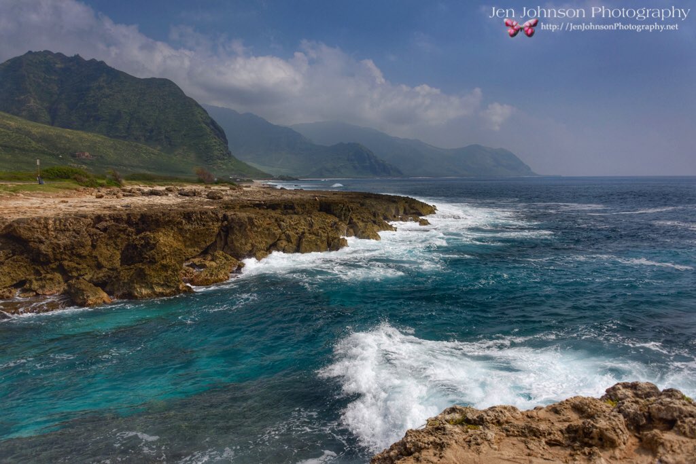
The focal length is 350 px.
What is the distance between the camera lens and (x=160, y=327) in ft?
52.2

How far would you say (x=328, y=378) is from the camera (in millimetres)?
12047

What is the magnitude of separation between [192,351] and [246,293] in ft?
22.5

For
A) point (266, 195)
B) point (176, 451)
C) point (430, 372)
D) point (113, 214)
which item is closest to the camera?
point (176, 451)

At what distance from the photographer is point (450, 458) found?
18.6 feet

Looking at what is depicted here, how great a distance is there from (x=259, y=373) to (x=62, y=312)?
41.0 ft

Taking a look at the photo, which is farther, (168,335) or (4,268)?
(4,268)

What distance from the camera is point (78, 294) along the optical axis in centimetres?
1855

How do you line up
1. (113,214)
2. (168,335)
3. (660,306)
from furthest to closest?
(113,214)
(660,306)
(168,335)

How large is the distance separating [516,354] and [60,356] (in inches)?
691

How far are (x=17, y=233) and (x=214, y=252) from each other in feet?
36.2

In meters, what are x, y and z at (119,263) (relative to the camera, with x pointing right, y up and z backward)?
(-14.58, -1.99, -22.17)

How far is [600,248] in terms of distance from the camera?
33.2 meters

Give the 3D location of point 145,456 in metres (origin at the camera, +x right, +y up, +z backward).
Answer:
(-5.00, -5.54, -8.57)

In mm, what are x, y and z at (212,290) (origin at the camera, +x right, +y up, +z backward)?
(-8268, -3564, -21203)

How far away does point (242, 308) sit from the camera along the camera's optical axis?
1827 cm

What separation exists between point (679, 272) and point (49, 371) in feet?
118

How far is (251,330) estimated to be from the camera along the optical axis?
1584 centimetres

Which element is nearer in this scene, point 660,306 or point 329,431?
point 329,431

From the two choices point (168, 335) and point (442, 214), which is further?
point (442, 214)

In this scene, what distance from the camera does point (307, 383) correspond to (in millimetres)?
11773

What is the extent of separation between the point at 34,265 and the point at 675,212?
86467mm

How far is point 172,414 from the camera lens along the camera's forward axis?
1019 centimetres
